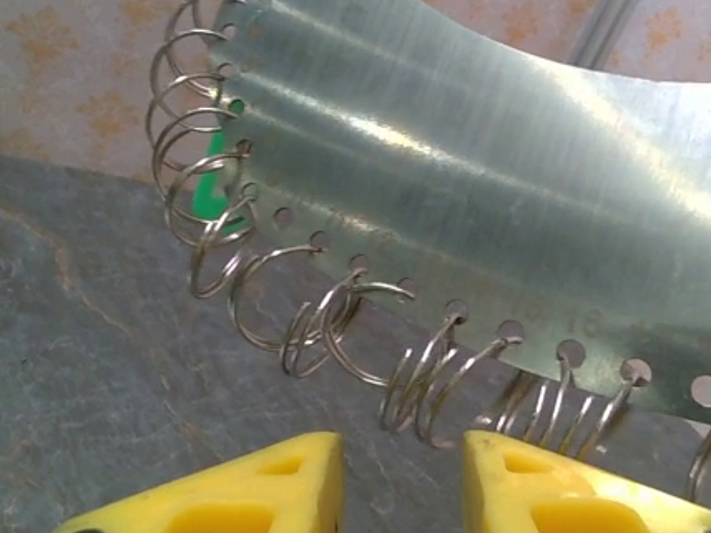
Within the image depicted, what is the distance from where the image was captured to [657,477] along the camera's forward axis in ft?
1.797

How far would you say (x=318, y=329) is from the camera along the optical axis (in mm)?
129

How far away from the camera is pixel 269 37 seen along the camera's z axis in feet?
0.431

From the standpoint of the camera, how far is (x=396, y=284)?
113 mm

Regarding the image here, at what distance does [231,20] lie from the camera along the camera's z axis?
136 millimetres

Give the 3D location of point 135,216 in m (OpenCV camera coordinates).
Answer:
(-0.195, -0.045, 0.592)

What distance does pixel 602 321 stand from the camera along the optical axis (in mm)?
97

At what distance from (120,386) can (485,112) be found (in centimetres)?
35.9

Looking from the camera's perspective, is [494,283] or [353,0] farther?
[353,0]

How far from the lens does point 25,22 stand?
59.8 centimetres

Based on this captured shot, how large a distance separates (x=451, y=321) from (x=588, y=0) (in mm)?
829

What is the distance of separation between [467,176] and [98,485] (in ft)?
1.014

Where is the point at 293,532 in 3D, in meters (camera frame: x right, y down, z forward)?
(-0.006, 0.026, 0.067)

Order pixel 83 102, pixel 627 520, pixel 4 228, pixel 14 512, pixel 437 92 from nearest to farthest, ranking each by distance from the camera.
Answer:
pixel 627 520
pixel 437 92
pixel 14 512
pixel 4 228
pixel 83 102

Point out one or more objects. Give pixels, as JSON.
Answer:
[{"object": "green tag", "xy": [213, 193]}, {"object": "rings", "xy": [439, 381]}]

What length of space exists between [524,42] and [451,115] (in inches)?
30.01

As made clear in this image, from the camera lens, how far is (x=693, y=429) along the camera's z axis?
0.648 metres

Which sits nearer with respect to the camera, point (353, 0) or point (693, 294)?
point (693, 294)
